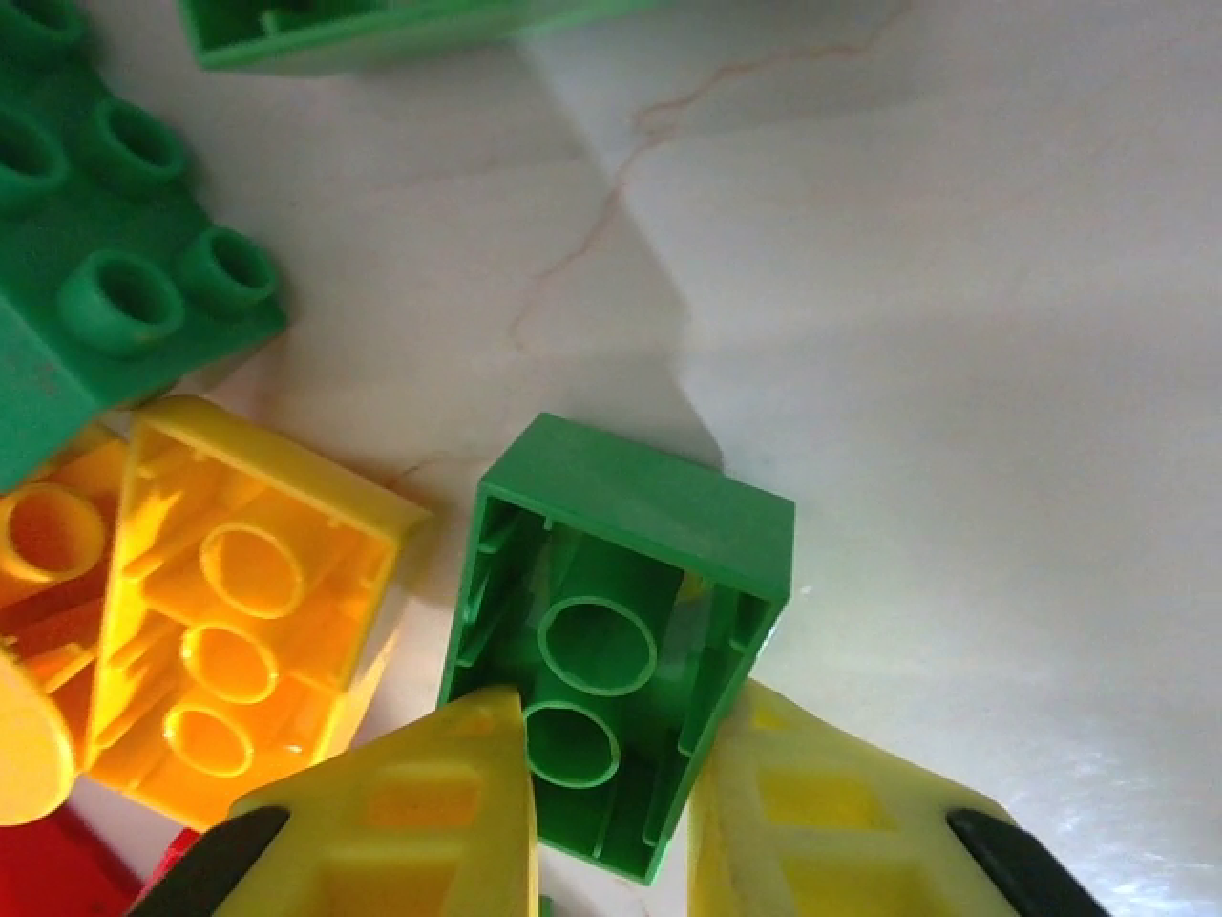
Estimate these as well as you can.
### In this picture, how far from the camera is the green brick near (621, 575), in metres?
Approximately 0.077 metres

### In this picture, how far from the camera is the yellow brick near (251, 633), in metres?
Approximately 0.091 metres

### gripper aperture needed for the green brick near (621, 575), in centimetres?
Approximately 3.0 centimetres

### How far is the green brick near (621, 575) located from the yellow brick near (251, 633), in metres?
Approximately 0.048 metres

